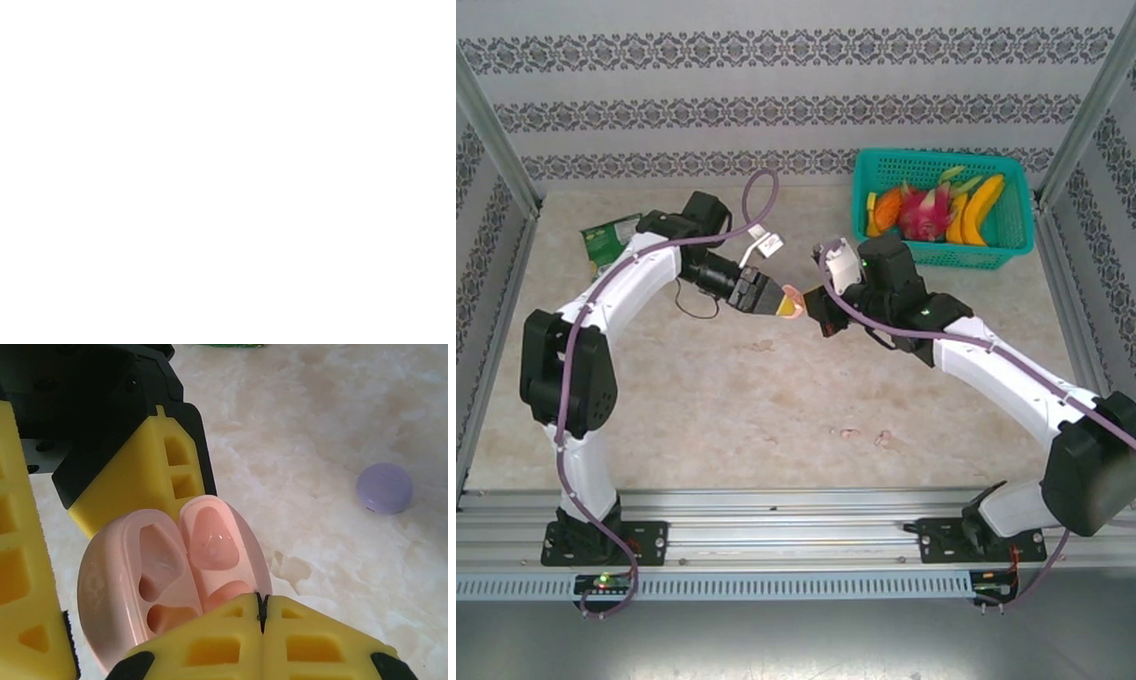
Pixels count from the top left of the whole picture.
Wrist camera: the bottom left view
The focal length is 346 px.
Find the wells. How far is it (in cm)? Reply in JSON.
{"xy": [161, 564], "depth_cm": 9.5}
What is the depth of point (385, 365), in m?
0.403
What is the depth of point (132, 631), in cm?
8.2
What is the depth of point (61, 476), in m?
0.130
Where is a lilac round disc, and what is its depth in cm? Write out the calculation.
Pixel: (385, 489)
Endpoints: (356, 489), (412, 489)
Size in pixels = 412 − 356 = 56 px
Physical size ≈ 4.8 cm
Depth = focal length × physical size / size in pixels = 346 × 4.8 / 56 = 29.7 cm
